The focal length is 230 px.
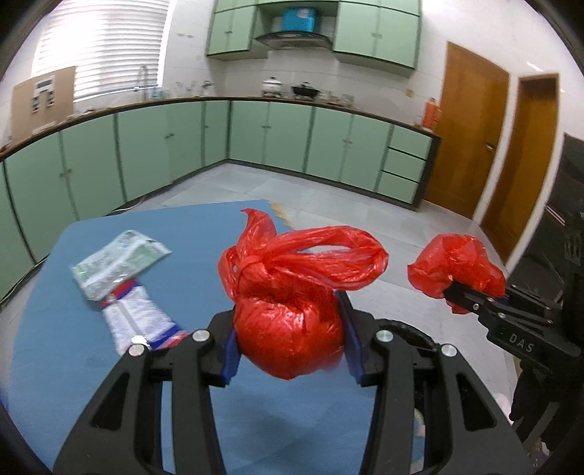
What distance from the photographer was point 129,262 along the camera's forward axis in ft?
0.90

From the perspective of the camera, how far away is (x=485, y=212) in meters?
2.03

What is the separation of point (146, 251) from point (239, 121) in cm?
230.5

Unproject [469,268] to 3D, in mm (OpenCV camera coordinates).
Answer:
(131, 21, 129)

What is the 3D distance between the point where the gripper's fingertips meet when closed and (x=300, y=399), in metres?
0.13

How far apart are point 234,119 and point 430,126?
2.03m

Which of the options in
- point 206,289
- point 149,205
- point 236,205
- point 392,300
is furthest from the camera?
point 149,205

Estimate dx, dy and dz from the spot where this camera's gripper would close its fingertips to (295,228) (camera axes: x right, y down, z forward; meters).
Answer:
(0.010, -0.108, 1.299)

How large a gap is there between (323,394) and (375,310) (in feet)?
2.78

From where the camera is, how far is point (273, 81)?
2025 mm

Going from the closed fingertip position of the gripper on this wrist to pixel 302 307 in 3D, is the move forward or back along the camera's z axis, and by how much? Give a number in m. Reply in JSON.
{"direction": "back", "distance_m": 0.038}

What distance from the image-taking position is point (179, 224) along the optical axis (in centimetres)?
39.4

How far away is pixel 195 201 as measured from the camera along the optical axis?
1.59m

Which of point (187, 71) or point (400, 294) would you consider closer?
point (400, 294)

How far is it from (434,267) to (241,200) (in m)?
1.65

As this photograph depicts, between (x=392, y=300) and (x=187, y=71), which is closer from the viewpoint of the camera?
(x=392, y=300)

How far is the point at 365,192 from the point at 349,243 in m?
2.15

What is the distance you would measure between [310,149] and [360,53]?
113.3 cm

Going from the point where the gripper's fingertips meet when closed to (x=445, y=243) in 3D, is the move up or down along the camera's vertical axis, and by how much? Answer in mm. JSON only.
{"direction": "up", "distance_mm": 32}

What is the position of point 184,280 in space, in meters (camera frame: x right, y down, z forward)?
(-0.155, 0.057, 0.286)

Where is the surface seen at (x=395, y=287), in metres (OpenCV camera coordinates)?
(0.532, 0.249, 1.078)

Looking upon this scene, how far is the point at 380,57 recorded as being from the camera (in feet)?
4.74

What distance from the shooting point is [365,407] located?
6.70 inches

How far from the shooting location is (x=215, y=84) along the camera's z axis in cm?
230.3

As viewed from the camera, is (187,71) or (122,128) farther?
(187,71)

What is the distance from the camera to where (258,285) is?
0.322ft

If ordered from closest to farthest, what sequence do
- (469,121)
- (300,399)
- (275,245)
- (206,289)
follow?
(275,245) < (300,399) < (206,289) < (469,121)
